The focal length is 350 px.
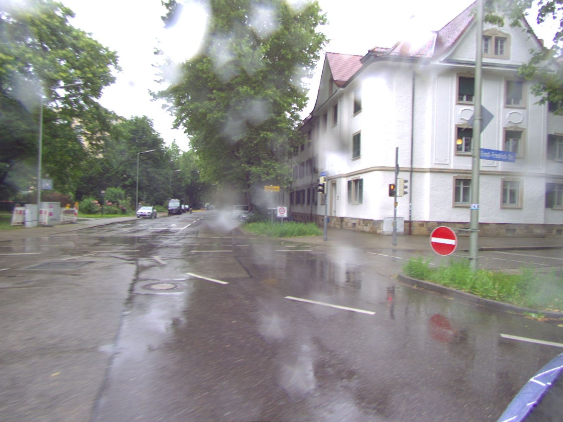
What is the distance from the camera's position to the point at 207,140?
35164 millimetres

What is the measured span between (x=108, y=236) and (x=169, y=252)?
283 inches

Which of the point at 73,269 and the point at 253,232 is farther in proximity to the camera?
the point at 253,232

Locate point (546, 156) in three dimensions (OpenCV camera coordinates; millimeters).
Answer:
(16109, -3219, 22291)

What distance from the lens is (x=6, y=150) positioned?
2295cm

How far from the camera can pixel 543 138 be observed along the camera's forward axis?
22.3 m

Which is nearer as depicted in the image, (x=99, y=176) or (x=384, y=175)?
(x=384, y=175)

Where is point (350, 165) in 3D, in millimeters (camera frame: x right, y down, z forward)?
(4872, -3118, 24910)

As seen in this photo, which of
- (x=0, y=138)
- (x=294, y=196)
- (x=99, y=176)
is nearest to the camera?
(x=0, y=138)

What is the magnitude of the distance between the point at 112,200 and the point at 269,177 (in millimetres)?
39924

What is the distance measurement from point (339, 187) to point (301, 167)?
14.4m

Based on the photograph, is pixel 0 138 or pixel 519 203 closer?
pixel 0 138

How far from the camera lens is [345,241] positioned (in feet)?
57.6

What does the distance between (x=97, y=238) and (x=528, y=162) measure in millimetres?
24574

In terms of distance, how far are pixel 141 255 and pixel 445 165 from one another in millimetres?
18010

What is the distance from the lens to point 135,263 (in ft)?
28.8

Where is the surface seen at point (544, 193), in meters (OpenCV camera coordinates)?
(16.00, -1.04, 22.30)

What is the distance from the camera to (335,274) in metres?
27.9

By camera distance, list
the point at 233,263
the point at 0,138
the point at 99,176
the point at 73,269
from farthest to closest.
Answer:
the point at 99,176 > the point at 0,138 > the point at 233,263 > the point at 73,269

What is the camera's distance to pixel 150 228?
22898 millimetres

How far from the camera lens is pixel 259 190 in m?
28.3

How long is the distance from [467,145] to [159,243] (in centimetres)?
1846

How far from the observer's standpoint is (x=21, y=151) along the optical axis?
21095 millimetres
